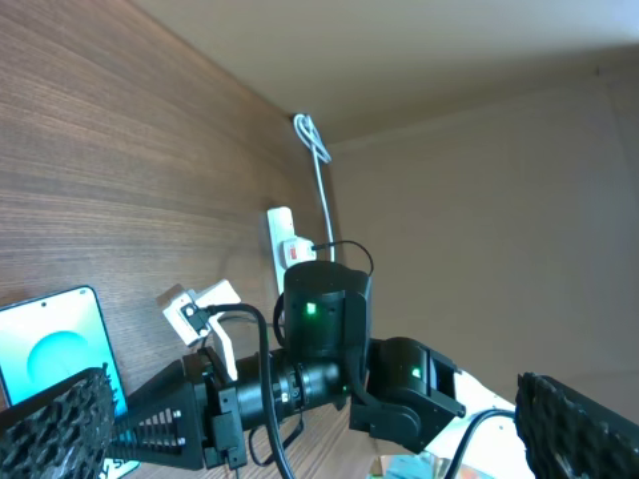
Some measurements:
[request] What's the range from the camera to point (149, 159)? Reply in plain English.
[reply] Looks like 0.455 m.
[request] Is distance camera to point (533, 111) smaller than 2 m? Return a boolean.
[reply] true
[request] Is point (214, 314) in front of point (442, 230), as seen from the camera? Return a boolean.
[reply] true
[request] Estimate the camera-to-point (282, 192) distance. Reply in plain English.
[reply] Roughly 0.780 m from the viewpoint.
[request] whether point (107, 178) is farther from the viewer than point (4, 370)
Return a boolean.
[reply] true
